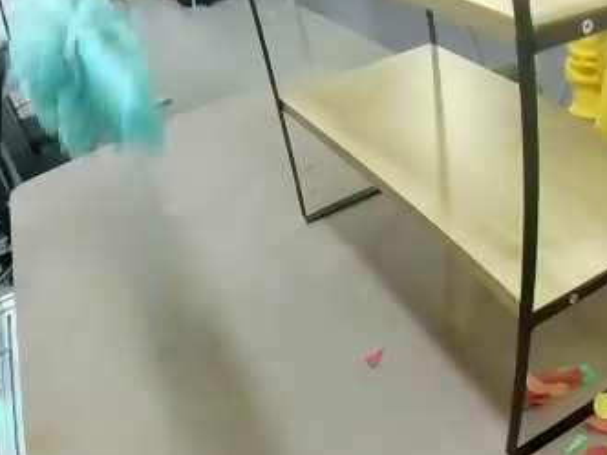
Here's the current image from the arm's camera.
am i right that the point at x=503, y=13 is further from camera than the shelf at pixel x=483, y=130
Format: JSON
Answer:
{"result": false}
